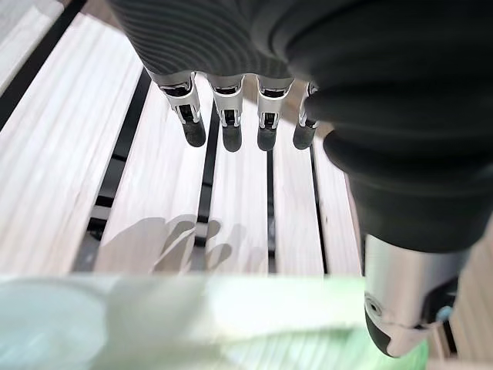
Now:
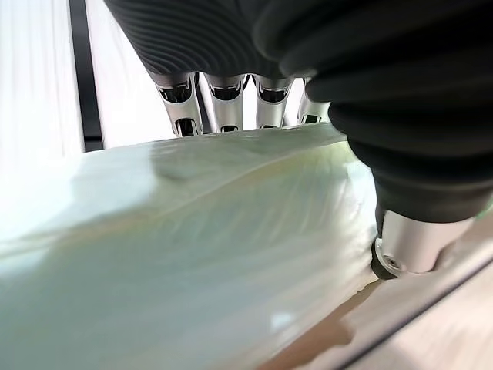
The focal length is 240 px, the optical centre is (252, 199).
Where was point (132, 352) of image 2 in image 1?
out of view
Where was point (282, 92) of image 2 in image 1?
on the gripper
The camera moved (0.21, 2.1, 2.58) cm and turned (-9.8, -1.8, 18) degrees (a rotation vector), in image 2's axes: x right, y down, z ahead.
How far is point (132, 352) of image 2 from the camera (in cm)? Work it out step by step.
Same point in image 1: out of view, so can't triangulate
Estimated depth ≈ 8.5 cm
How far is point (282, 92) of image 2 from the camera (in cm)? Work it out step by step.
Same point in image 1: it moves with the camera, so can't triangulate
Estimated depth ≈ 13.9 cm
